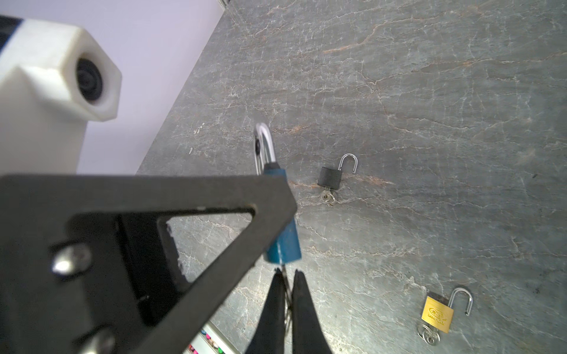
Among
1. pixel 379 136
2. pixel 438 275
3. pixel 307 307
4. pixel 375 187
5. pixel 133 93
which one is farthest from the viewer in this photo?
pixel 133 93

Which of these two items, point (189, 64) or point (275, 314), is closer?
point (275, 314)

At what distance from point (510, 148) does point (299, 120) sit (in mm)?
292

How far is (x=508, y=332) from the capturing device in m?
0.198

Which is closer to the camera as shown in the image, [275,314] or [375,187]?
[275,314]

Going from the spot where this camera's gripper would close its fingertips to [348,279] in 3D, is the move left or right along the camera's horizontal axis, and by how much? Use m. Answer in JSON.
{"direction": "right", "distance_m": 0.083}

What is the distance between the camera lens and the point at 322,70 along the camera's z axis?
0.396 metres

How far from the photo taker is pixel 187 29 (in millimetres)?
594

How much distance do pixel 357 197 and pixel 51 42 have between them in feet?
1.001

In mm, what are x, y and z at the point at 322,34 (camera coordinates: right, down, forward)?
(76, -273, 427)

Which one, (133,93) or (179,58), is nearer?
(133,93)

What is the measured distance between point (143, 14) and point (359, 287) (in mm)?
738

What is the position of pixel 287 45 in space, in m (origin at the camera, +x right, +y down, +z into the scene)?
(0.001, -0.272, 0.460)

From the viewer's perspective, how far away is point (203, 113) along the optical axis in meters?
0.507

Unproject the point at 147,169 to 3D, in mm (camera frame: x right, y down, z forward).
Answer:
(-373, -3, 530)

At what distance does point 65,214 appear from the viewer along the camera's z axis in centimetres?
5.0

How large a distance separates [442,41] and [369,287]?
0.369 metres

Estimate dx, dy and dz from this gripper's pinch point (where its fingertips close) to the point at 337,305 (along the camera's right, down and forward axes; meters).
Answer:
(0.068, 0.117, 0.168)

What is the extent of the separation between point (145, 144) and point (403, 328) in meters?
0.676

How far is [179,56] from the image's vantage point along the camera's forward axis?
590 mm

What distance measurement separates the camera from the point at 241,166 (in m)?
0.401

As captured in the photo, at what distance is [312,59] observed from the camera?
0.415 m

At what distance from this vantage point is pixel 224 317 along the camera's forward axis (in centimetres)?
31.8

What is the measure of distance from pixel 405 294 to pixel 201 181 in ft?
0.913

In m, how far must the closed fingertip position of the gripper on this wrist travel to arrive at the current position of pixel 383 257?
0.215

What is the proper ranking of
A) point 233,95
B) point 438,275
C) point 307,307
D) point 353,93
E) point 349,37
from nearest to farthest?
point 307,307
point 438,275
point 353,93
point 349,37
point 233,95

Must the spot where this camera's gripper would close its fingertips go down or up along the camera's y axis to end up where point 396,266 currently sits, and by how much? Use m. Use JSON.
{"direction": "down", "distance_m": 0.063}
